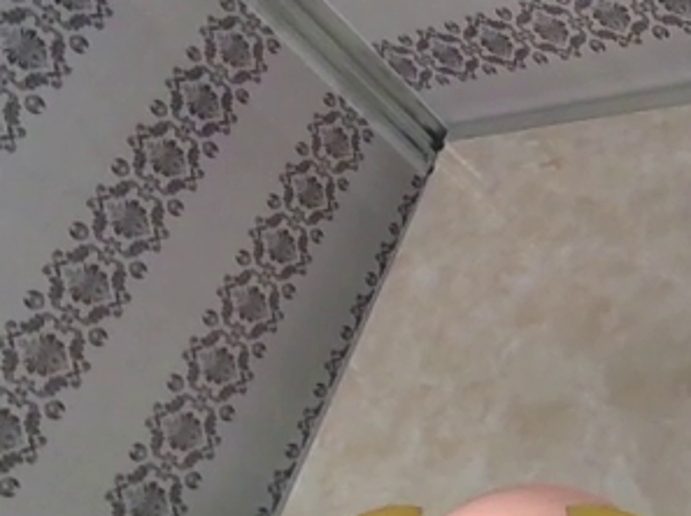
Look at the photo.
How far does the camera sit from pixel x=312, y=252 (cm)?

roughly 86.9 centimetres

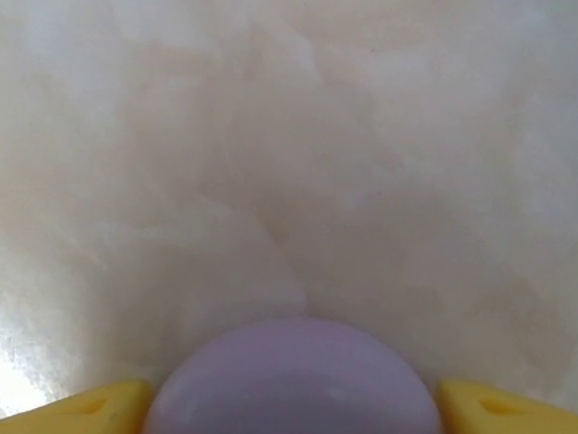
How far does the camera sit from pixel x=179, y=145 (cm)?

roughly 8.9 centimetres

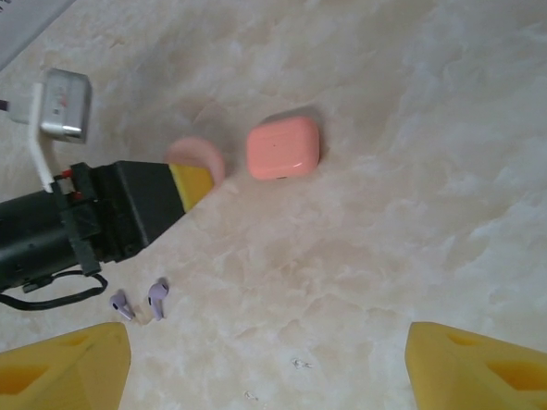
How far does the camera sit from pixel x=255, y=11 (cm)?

roughly 32.4 centimetres

